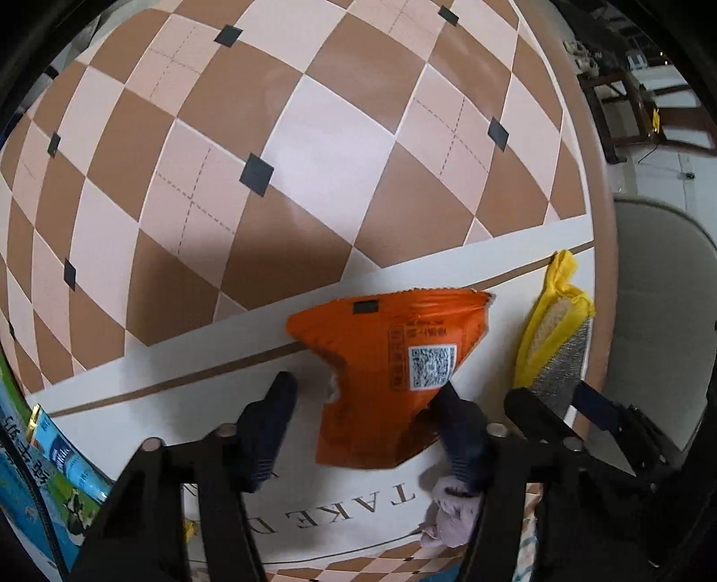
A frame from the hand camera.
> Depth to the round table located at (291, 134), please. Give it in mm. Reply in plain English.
Roughly 103 millimeters.
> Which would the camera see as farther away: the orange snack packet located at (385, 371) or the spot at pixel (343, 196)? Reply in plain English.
The spot at pixel (343, 196) is more distant.
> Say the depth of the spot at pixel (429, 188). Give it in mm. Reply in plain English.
The depth is 121 millimeters.
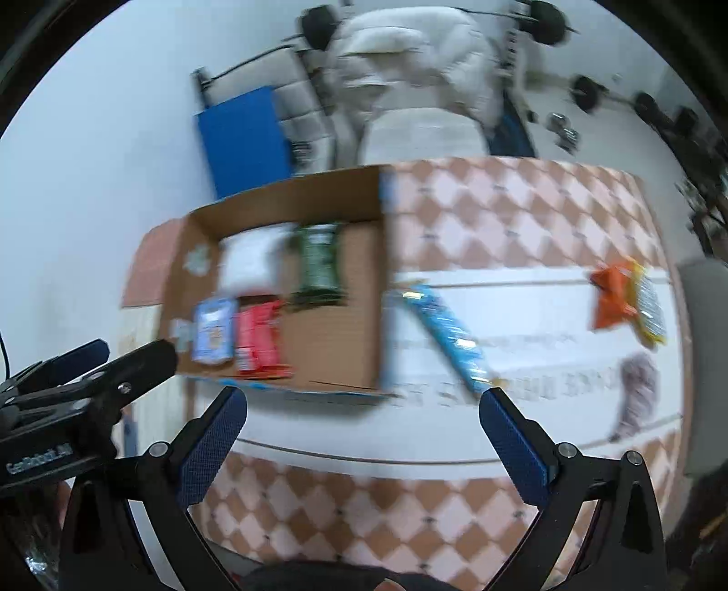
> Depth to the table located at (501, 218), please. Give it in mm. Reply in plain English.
Roughly 348 millimeters.
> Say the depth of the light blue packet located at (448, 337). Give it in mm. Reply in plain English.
The depth is 303 millimeters.
